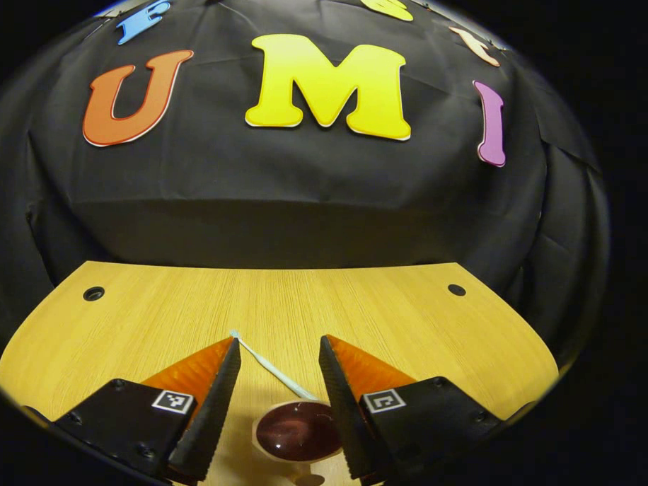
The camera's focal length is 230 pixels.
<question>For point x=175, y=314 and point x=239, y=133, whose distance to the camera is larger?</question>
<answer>Point x=239, y=133.</answer>
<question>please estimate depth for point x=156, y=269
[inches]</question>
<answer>16.1 inches.</answer>
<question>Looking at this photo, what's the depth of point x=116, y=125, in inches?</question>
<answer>10.3 inches.</answer>
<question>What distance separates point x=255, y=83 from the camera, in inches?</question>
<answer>12.8 inches.</answer>
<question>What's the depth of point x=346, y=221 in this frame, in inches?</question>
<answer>18.5 inches.</answer>
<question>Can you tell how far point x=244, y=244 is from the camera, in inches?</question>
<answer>17.5 inches.</answer>
